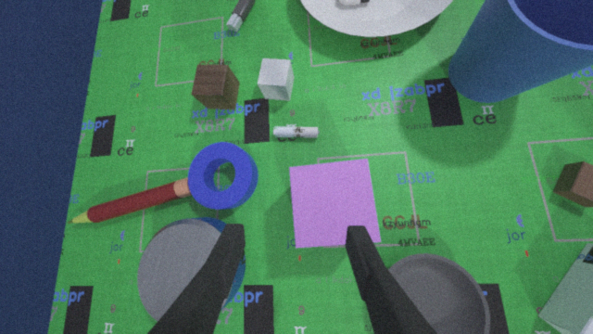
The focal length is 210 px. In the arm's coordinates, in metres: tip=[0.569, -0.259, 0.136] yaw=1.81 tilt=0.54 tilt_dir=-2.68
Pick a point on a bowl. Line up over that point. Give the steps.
Bowl: at (444, 293)
Going straight down, the gripper lands at: (304, 226)
Gap right in the image ≈ 0.108 m
Gap up in the image ≈ -0.054 m
Image right, in the arm's axes = (cos(yaw), sin(yaw)) = (cos(1.81), sin(1.81)) = (-0.237, 0.972)
Image up, in the arm's axes = (-sin(yaw), cos(yaw)) = (-0.972, -0.237)
Move = gap right × image right + gap up × image up = 0.108 × (-0.237, 0.972) + (-0.054) × (-0.972, -0.237) = (0.027, 0.118) m
Target = tip + move = (0.569, -0.259) + (0.027, 0.118) = (0.596, -0.141) m
Length of the move = √(0.027² + 0.118²) = 0.121 m
Lined up already (within 0.02 m)? 0.121 ≥ 0.02, so no
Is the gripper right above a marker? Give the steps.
Marker: at (134, 202)
Going straight down, the gripper lands at: (304, 226)
Gap right in the image ≈ -0.171 m
Gap up in the image ≈ 0.014 m
Image right, in the arm's axes = (cos(yaw), sin(yaw)) = (cos(1.81), sin(1.81)) = (-0.237, 0.972)
Image up, in the arm's axes = (-sin(yaw), cos(yaw)) = (-0.972, -0.237)
Move = gap right × image right + gap up × image up = -0.171 × (-0.237, 0.972) + 0.014 × (-0.972, -0.237) = (0.027, -0.170) m
Target = tip + move = (0.569, -0.259) + (0.027, -0.170) = (0.596, -0.429) m
Length of the move = √(0.027² + (-0.170)²) = 0.172 m
Lined up (within 0.02 m)? 0.172 ≥ 0.02, so no
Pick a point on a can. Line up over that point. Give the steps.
Can: at (179, 262)
Going straight down, the gripper lands at: (304, 226)
Gap right in the image ≈ -0.104 m
Gap up in the image ≈ -0.032 m
Image right, in the arm's axes = (cos(yaw), sin(yaw)) = (cos(1.81), sin(1.81)) = (-0.237, 0.972)
Image up, in the arm's axes = (-sin(yaw), cos(yaw)) = (-0.972, -0.237)
Move = gap right × image right + gap up × image up = -0.104 × (-0.237, 0.972) + (-0.032) × (-0.972, -0.237) = (0.056, -0.094) m
Target = tip + move = (0.569, -0.259) + (0.056, -0.094) = (0.625, -0.353) m
Length of the move = √(0.056² + (-0.094)²) = 0.109 m
Lined up already (within 0.02 m)? 0.109 ≥ 0.02, so no
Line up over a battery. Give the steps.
Battery: at (296, 132)
Going straight down, the gripper lands at: (304, 226)
Gap right in the image ≈ -0.013 m
Gap up in the image ≈ 0.085 m
Image right, in the arm's axes = (cos(yaw), sin(yaw)) = (cos(1.81), sin(1.81)) = (-0.237, 0.972)
Image up, in the arm's axes = (-sin(yaw), cos(yaw)) = (-0.972, -0.237)
Move = gap right × image right + gap up × image up = -0.013 × (-0.237, 0.972) + 0.085 × (-0.972, -0.237) = (-0.080, -0.033) m
Target = tip + move = (0.569, -0.259) + (-0.080, -0.033) = (0.489, -0.292) m
Length of the move = √((-0.080)² + (-0.033)²) = 0.087 m
Lined up already (within 0.02 m)? 0.087 ≥ 0.02, so no
